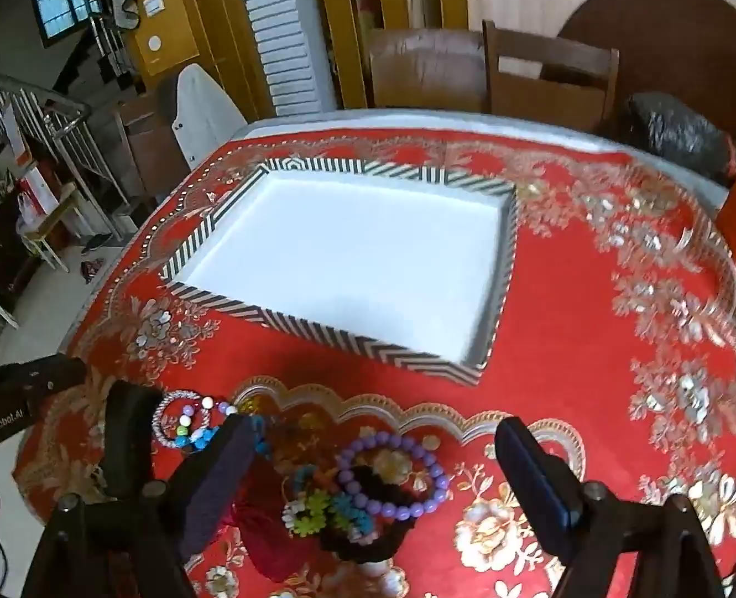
Between the spot at pixel [397, 257] and the spot at pixel [325, 245], what's the distance? (Unit: metres) Answer: 0.079
What depth would a depth sensor at the camera report for the spot at pixel [386, 551]? (Unit: metres) Answer: 0.164
The spot at pixel [325, 245] is how far from the camera? (Unit: metres) Answer: 0.352
Is the spot at pixel [261, 256] more than 0.2 m from where the picture was taken? Write 1 for yes and 0 for no. Answer: 1
Which of the spot at pixel [460, 214] and the spot at pixel [406, 406] is the camera farther from? Answer: spot at pixel [460, 214]
